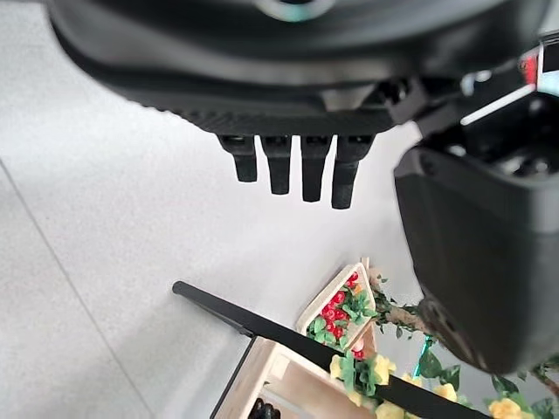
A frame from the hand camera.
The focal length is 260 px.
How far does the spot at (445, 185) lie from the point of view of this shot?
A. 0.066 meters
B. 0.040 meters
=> A
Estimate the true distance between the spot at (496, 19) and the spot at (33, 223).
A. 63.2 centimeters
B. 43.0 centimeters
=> A
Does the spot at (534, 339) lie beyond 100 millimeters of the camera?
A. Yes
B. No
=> B
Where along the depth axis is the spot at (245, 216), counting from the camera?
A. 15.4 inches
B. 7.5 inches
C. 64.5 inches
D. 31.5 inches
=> D
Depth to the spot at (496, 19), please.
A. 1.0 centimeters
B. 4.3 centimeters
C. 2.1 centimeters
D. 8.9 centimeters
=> B
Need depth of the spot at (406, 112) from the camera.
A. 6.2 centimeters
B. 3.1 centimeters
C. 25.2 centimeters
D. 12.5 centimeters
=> A
